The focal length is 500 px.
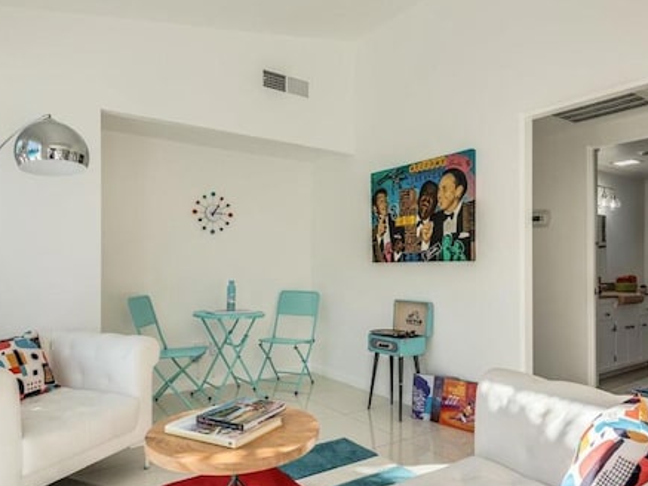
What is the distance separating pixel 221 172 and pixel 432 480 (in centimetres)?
371

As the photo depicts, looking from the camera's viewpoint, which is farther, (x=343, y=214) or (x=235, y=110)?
(x=343, y=214)

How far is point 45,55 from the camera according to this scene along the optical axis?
327 centimetres

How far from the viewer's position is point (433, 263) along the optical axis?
12.7 feet

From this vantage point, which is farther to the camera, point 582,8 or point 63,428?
point 582,8

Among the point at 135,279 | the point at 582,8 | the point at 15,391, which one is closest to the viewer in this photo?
the point at 15,391

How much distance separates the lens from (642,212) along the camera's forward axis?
23.0 feet

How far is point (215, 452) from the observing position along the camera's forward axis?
171 cm

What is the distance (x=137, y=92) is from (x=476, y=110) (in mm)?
2418

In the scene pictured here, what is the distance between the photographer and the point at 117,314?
4.16 meters

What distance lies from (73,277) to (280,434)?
2106 mm

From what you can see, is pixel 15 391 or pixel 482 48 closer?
pixel 15 391

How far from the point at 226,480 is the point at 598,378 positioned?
397 cm

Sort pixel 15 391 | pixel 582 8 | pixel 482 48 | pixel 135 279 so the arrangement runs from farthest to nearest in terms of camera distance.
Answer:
pixel 135 279
pixel 482 48
pixel 582 8
pixel 15 391

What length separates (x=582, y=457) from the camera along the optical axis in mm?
1278

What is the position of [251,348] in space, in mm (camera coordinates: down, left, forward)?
(1056, 724, 4907)

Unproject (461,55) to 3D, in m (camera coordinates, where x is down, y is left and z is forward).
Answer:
(-1.35, -0.99, 3.71)

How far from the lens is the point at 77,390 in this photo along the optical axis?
2.71 m

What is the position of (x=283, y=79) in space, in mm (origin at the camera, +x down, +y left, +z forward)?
(-1385, 344, 4298)

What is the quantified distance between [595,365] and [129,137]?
4492mm

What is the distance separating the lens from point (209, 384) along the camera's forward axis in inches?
173

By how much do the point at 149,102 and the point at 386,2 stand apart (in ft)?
6.41

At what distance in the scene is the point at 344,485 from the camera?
8.39 feet
